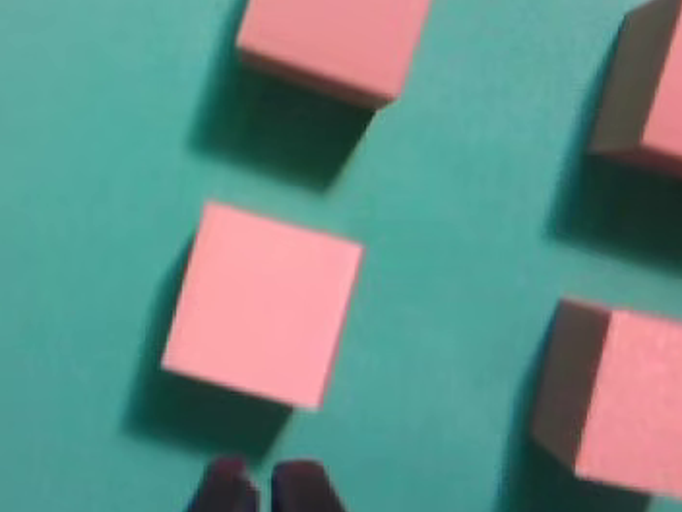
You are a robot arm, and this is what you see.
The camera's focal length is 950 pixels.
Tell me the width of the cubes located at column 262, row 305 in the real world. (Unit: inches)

1.2

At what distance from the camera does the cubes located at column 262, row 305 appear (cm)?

16.8

